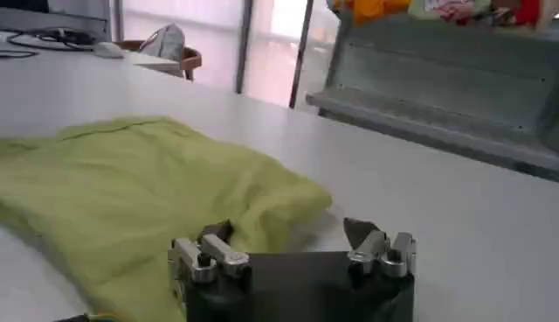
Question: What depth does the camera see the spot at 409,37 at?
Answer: approximately 50.1 in

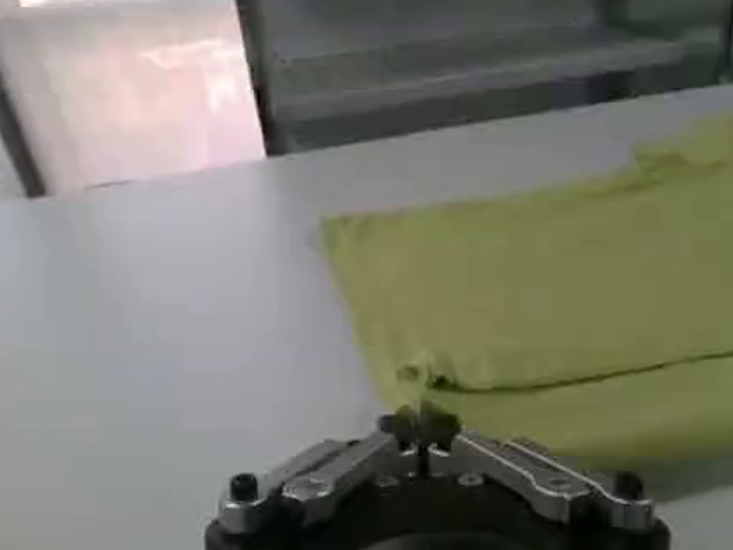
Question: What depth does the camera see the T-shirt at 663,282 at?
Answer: approximately 13.1 in

